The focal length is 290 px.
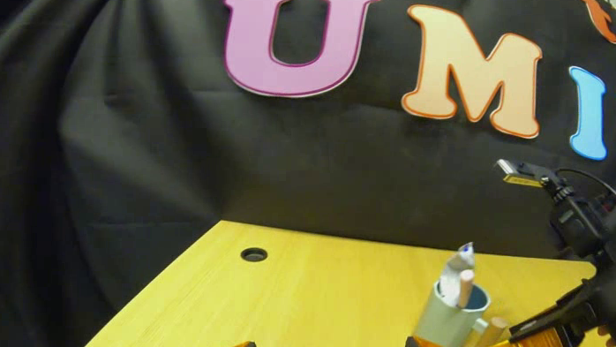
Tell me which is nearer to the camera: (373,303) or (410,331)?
(410,331)

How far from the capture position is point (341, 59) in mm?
493

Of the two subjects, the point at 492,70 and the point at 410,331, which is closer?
the point at 410,331

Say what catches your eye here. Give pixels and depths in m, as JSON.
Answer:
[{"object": "black cloth wall", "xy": [343, 166], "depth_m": 0.576}, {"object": "cup", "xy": [447, 317], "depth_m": 0.245}]

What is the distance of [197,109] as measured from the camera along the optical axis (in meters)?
0.542

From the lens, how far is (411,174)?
566 mm

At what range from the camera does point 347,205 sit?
0.604 meters

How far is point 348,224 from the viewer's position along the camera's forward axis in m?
0.623

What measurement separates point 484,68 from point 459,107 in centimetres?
12.5

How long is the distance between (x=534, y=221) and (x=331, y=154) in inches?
21.38

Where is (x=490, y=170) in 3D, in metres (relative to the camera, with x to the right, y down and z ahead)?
(0.404, -0.025, 0.541)

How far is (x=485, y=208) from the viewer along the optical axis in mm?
561

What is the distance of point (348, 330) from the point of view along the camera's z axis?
0.320m

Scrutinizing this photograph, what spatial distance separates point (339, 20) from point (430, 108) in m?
0.265

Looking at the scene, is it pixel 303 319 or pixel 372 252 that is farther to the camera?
pixel 372 252

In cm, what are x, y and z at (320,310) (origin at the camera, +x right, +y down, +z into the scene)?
(1.6, 22.4, 36.6)

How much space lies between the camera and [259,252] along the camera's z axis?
53.6 cm

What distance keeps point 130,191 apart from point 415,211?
0.638m
